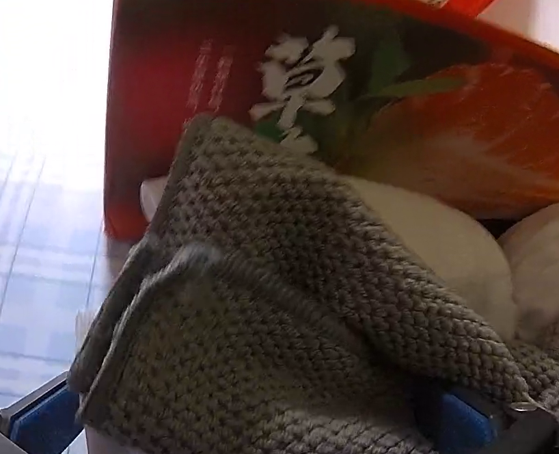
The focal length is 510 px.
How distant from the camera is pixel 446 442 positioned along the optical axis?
0.10 m

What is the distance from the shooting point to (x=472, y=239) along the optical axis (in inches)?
7.08

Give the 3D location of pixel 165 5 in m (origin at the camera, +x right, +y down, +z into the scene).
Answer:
(-0.031, -0.063, 0.133)

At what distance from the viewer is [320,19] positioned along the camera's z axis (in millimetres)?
144

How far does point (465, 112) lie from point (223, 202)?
110 millimetres

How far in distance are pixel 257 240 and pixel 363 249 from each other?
0.079ft

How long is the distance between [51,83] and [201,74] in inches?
6.45

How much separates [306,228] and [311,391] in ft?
0.12

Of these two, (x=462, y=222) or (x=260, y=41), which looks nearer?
(x=260, y=41)

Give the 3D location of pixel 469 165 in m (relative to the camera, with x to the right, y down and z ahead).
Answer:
(0.078, -0.026, 0.201)

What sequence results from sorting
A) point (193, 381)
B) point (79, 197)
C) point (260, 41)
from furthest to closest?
1. point (79, 197)
2. point (260, 41)
3. point (193, 381)

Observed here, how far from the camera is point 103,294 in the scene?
196mm

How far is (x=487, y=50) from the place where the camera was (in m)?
0.16

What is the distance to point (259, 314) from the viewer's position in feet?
0.34

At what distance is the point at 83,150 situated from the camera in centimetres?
24.3

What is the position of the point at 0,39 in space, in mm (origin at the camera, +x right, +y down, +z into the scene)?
(-184, -128, 289)

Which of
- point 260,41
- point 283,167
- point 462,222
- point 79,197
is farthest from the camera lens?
point 79,197

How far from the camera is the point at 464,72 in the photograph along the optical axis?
164 mm

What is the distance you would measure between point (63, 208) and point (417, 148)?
155 millimetres

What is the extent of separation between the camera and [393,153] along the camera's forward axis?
191mm

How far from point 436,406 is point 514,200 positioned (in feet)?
0.47

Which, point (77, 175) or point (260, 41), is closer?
point (260, 41)
